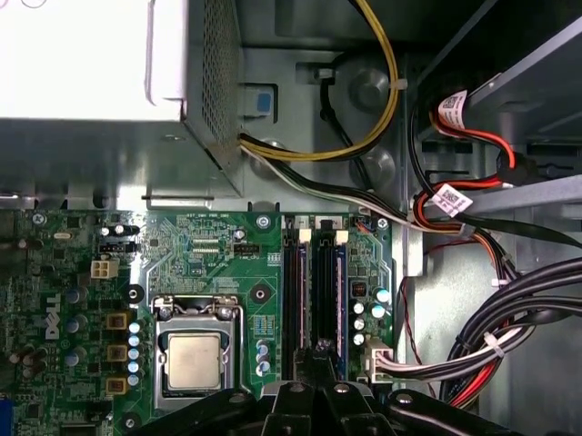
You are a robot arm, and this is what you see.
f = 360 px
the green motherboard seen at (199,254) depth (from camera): 0.217 meters.
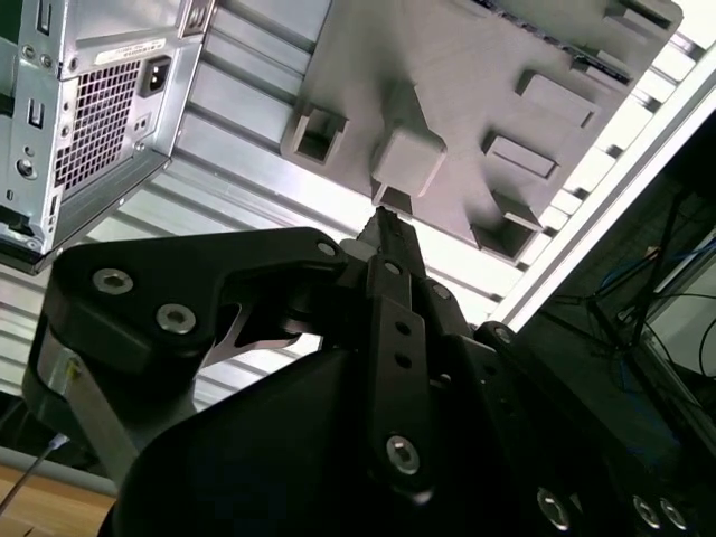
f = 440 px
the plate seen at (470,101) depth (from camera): 0.322 meters.
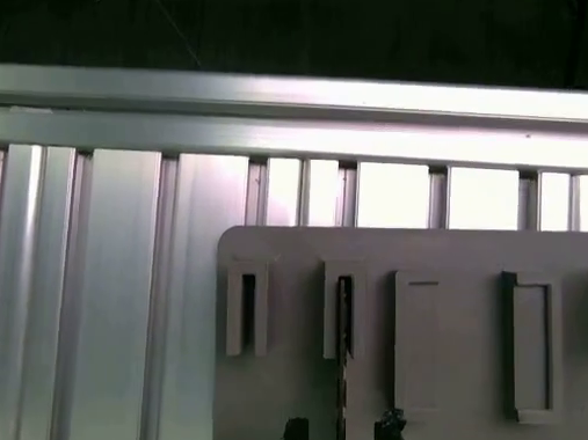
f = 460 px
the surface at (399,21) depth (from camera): 1.011 meters.
